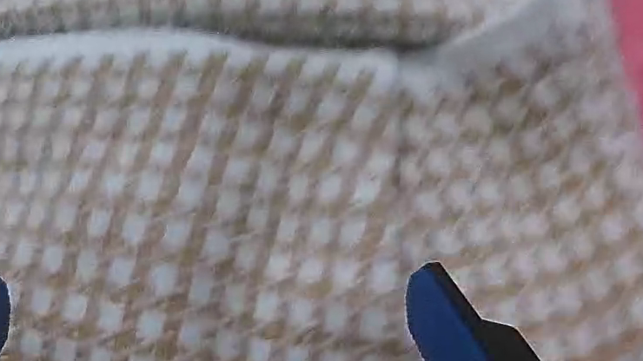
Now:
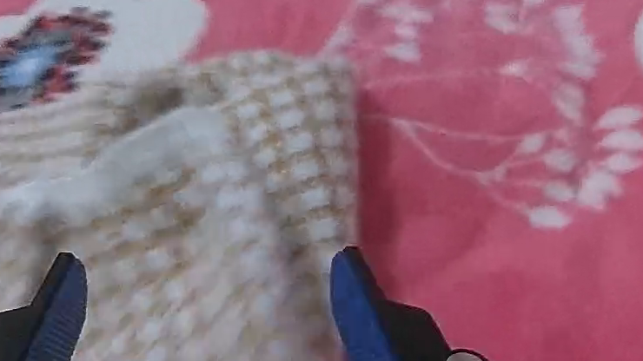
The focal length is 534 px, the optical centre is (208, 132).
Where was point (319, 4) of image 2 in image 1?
out of view
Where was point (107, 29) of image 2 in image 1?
out of view
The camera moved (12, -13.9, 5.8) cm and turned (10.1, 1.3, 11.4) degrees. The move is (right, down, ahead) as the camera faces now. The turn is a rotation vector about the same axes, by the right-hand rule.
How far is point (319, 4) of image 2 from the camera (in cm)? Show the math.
Same point in image 1: out of view, so can't triangulate
Depth ≈ 29.6 cm
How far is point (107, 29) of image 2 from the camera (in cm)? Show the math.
Same point in image 1: out of view, so can't triangulate
Depth ≈ 35.6 cm
